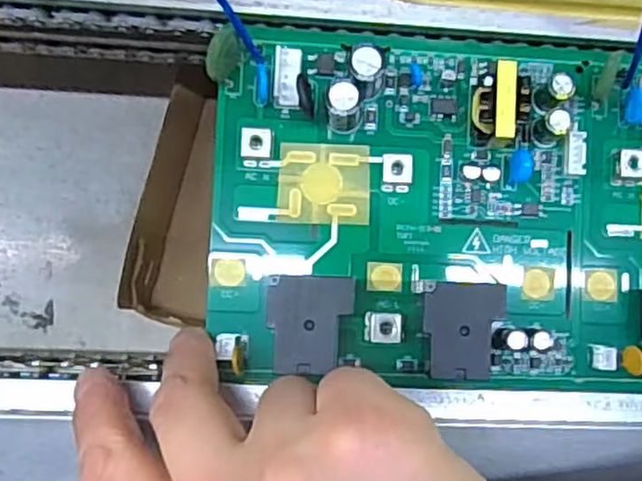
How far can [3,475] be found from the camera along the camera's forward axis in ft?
0.731

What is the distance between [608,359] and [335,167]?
0.116 meters

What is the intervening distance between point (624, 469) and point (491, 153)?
0.116 metres

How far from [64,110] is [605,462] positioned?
0.944ft

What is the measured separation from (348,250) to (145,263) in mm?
114

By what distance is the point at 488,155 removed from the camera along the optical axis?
23.9 cm

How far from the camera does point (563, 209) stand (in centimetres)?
23.9

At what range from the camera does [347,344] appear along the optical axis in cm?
23.7

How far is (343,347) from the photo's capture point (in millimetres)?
237

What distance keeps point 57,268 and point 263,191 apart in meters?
0.150

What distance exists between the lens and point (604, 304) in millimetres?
236

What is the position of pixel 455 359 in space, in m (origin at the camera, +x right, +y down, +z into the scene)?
(0.043, 0.038, 0.215)

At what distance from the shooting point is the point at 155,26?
9.87 inches

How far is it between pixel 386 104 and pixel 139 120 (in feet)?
0.502

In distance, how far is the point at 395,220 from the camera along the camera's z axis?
0.239 metres

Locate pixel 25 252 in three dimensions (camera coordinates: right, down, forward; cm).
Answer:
(-13.9, 0.6, 34.5)

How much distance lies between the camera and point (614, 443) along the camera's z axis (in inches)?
8.67

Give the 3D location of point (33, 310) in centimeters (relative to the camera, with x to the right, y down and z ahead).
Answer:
(-13.4, 3.3, 34.2)
